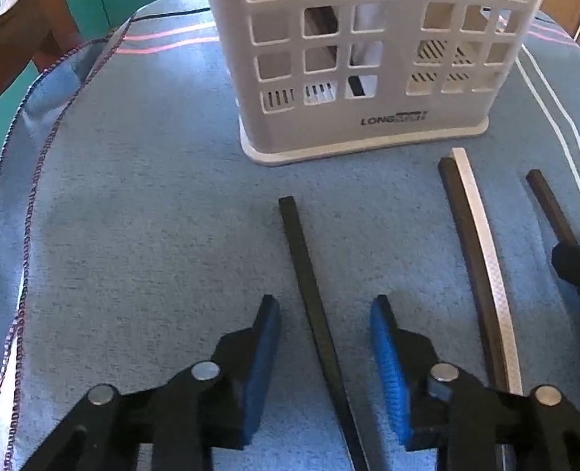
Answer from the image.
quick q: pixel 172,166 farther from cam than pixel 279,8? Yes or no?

yes

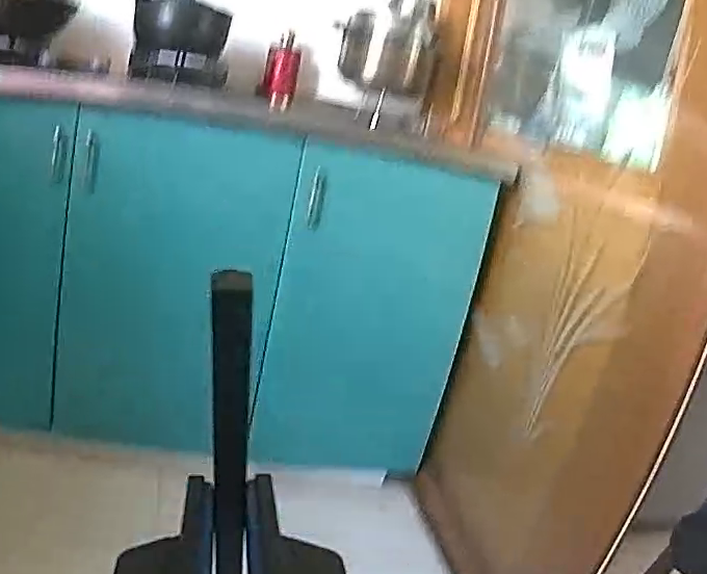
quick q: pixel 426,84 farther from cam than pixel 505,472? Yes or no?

yes

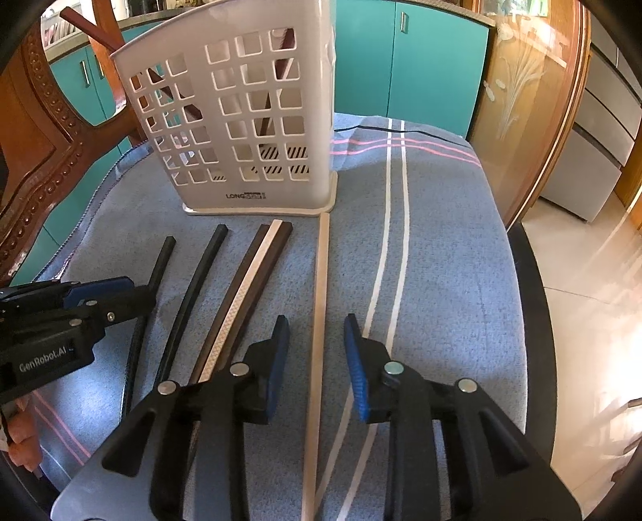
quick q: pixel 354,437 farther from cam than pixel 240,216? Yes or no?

no

